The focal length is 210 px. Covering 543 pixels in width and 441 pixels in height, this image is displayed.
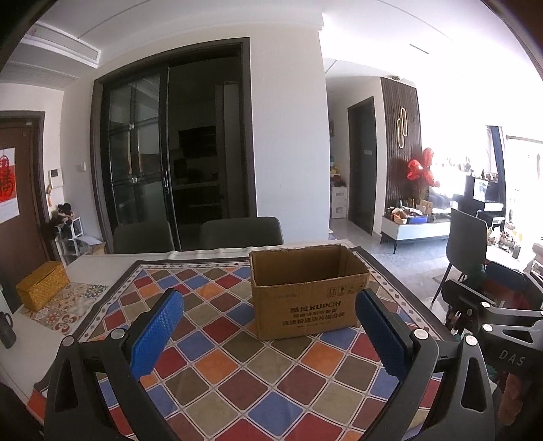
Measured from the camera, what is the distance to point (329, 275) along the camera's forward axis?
53.2 cm

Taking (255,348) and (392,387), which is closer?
(392,387)

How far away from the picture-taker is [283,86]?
1.33 metres

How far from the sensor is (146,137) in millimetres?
1479

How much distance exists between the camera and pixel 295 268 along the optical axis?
0.51 m

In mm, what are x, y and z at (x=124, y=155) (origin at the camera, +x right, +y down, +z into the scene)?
(-1340, -695, 1504)

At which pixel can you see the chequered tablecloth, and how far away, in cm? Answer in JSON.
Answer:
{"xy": [238, 366], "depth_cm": 34.1}

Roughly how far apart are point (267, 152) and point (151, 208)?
1.14m

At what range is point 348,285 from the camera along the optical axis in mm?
372

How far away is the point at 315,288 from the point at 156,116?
6.086 ft

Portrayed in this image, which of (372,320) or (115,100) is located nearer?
(372,320)

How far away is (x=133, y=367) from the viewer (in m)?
0.06

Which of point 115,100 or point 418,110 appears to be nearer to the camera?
point 115,100

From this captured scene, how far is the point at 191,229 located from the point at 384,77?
3.63 metres

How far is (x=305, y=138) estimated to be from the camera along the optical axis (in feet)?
4.88

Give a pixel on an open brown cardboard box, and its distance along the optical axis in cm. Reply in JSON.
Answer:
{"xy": [307, 292], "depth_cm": 36.7}

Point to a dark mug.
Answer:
[7, 329]

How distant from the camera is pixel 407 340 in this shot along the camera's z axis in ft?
0.20

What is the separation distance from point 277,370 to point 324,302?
6.37 inches

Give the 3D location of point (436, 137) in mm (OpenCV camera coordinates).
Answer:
(2556, -1416, 2166)

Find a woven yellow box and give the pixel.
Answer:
(42,285)
